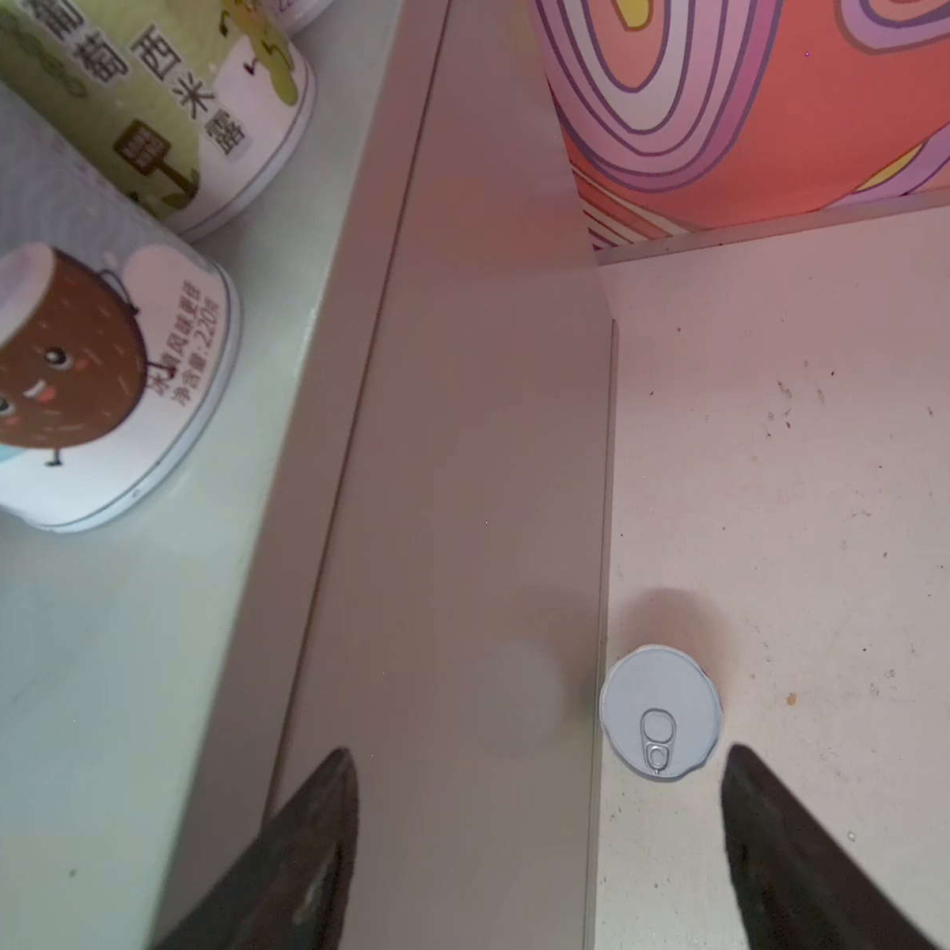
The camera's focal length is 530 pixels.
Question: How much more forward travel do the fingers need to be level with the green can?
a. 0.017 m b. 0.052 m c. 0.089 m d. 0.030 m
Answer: c

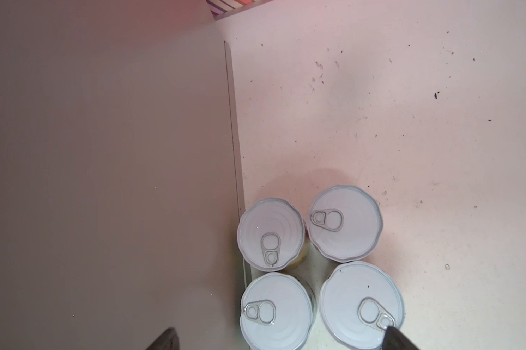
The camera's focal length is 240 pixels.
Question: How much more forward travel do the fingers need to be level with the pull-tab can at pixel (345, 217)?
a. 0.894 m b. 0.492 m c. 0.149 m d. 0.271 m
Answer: c

